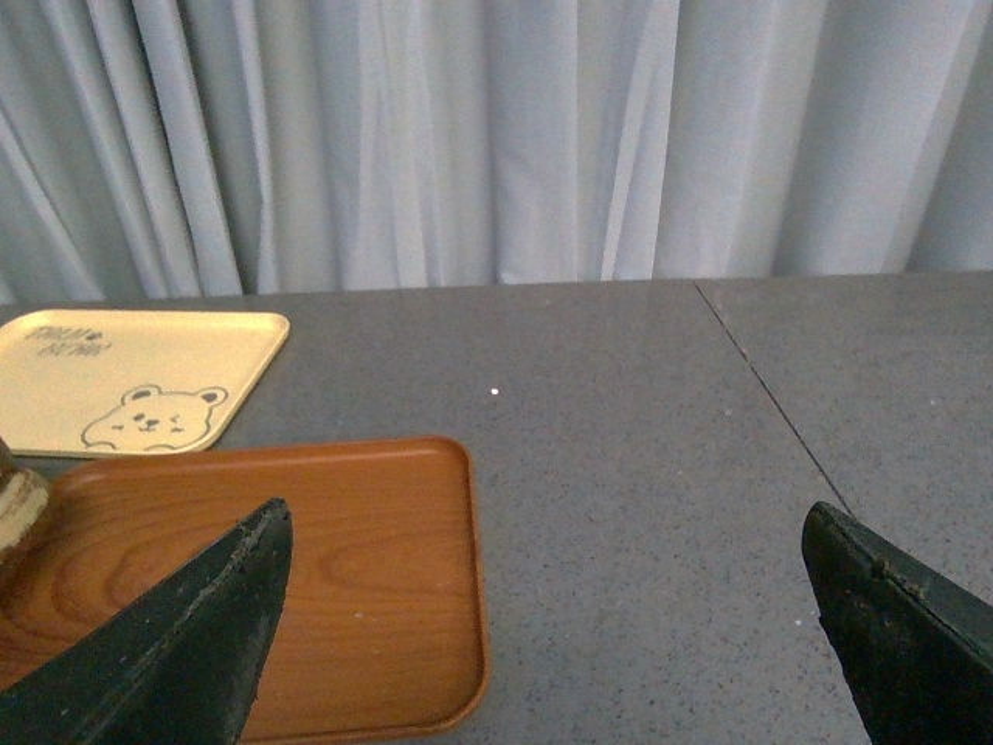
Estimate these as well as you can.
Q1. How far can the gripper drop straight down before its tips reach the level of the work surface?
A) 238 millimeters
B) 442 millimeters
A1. A

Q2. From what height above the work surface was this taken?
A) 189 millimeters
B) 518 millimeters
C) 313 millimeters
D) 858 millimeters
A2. C

